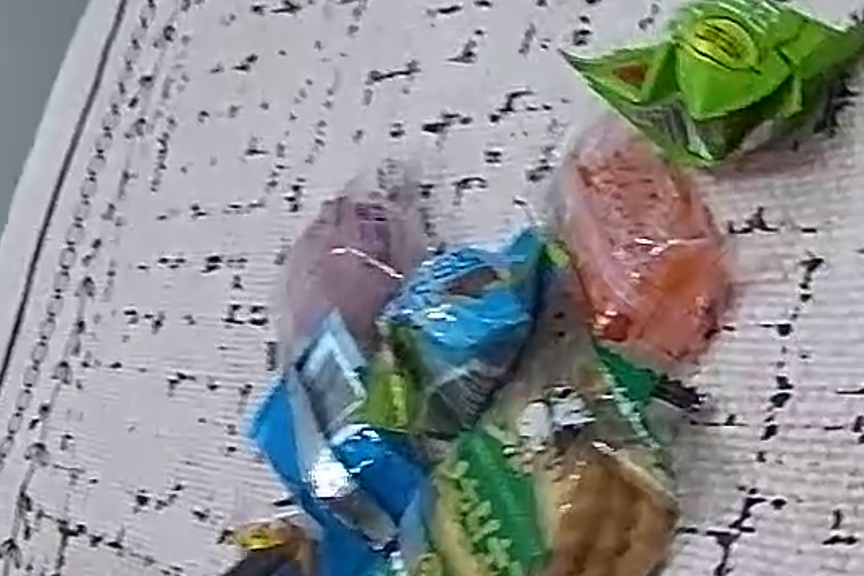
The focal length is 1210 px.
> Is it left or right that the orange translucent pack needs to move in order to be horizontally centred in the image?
Left
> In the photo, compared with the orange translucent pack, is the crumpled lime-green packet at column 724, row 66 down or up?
Up
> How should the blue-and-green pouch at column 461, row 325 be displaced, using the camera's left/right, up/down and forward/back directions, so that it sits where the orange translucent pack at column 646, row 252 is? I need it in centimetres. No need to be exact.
4 centimetres to the right; 1 centimetre up; 1 centimetre back
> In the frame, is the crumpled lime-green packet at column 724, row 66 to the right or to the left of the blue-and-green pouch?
Right
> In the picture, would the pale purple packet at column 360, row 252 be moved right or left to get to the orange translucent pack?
Right
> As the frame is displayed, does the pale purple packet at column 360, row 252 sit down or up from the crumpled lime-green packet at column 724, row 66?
Down
